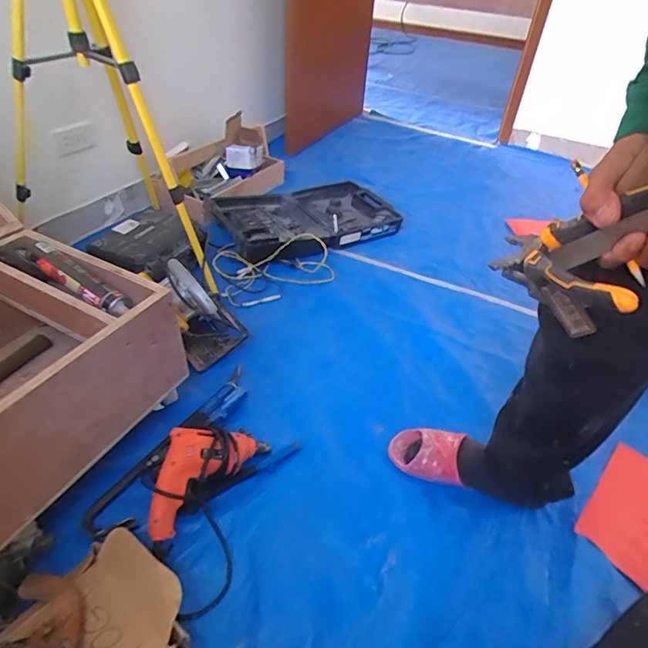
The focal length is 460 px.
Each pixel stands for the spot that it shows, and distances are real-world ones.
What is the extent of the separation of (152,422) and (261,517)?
28.9 cm

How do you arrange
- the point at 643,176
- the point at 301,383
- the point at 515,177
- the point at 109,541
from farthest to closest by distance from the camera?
the point at 515,177, the point at 301,383, the point at 109,541, the point at 643,176

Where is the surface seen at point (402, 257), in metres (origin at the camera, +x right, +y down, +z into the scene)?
(0.248, -0.211, 1.446)

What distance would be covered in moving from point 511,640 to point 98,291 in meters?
0.880

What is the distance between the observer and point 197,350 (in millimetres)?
1063

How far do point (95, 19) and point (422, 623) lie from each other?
123.0cm

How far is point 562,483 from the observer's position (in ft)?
2.452

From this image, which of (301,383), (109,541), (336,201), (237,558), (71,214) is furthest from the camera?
(336,201)

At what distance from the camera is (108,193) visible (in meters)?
1.473

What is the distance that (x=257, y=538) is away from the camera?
785 mm

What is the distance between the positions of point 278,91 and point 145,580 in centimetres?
178.4

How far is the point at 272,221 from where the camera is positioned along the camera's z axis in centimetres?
148.5

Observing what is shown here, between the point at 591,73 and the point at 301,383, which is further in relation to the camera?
the point at 591,73

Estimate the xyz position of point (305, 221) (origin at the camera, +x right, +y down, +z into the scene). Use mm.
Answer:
(-59, -334, 1482)

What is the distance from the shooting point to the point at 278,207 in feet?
5.063

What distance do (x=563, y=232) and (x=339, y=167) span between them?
1.534m

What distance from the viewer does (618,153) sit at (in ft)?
1.374

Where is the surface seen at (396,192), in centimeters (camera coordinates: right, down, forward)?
(26.6, -48.4, 168.2)

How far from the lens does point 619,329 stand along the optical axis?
1.761 ft

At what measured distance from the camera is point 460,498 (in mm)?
844

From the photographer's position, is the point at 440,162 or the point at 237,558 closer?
the point at 237,558

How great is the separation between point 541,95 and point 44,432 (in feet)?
7.582

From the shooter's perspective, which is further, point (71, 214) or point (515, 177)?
point (515, 177)
